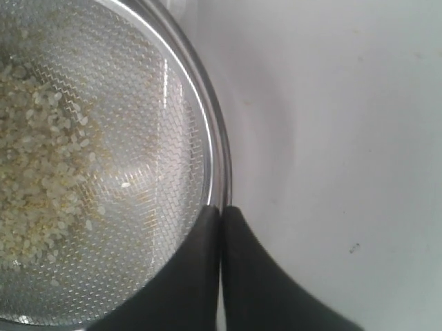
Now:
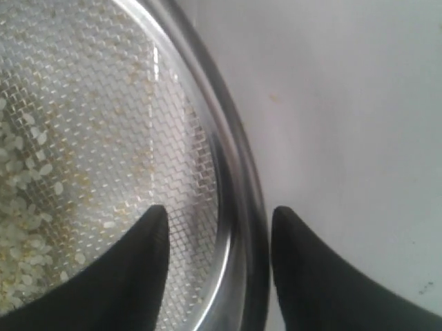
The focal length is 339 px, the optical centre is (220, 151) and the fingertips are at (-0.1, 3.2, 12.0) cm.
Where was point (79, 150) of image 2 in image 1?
[108, 131]
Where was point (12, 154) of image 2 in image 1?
[62, 131]
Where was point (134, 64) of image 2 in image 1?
[152, 73]
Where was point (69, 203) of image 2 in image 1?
[97, 169]
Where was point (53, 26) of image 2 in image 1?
[100, 47]
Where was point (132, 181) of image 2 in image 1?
[144, 154]
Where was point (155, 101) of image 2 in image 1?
[164, 98]
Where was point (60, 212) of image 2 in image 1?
[90, 175]
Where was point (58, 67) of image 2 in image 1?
[101, 73]
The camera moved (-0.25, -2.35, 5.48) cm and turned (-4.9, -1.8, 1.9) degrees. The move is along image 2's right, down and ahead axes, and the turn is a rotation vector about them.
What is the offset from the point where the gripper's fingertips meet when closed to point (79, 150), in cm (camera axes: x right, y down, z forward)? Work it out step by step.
Same point in image 1: (108, 131)
Lens distortion: small
With the camera's turn undone = (108, 131) rotated by (4.9, 1.8, -1.9) degrees = (118, 106)
Parallax in y = 106 - 150 = -44 px
Pixels from centre = 106 - 151 = -45 px
Depth = (focal length × move down - pixels from centre × move ahead) / parallax = (339 × (-2.35) - (-45) × 5.48) / (-44) = (-796.65 - (-246.6)) / (-44) = -550.05 / (-44) = 12.5 cm
Right of the camera = (x - centre x) × depth / focal length = (79 - 220) × 12.5 / 339 = -5.2 cm
Down from the camera = (y - centre y) × depth / focal length = (150 - 151) × 12.5 / 339 = 0.0 cm
From the fingertips = (right, down, depth) - fingertips = (-5.2, 0.0, 12.5) - (-0.1, 3.2, 12.0) = (-5.1, -3.2, 0.5) cm
Would the fingertips close on that exact spot? no
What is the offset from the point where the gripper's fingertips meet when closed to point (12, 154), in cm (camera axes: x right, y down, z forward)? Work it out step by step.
Same point in image 1: (62, 131)
Lens distortion: small
With the camera's turn undone = (62, 131) rotated by (4.9, 1.8, -1.9) degrees = (73, 107)
Parallax in x = 73 - 12 = 61 px
Pixels from centre = 73 - 220 = -147 px
Depth = (focal length × move right - pixels from centre × move ahead) / parallax = (339 × (-0.25) - (-147) × 5.48) / 61 = (-84.75 - (-805.56)) / 61 = 720.81 / 61 = 11.8 cm
Right of the camera = (x - centre x) × depth / focal length = (12 - 220) × 11.8 / 339 = -7.2 cm
Down from the camera = (y - centre y) × depth / focal length = (154 - 151) × 11.8 / 339 = 0.1 cm
From the fingertips = (right, down, depth) - fingertips = (-7.2, 0.1, 11.8) - (-0.1, 3.2, 12.0) = (-7.1, -3.1, -0.2) cm
Would the fingertips close on that exact spot? no
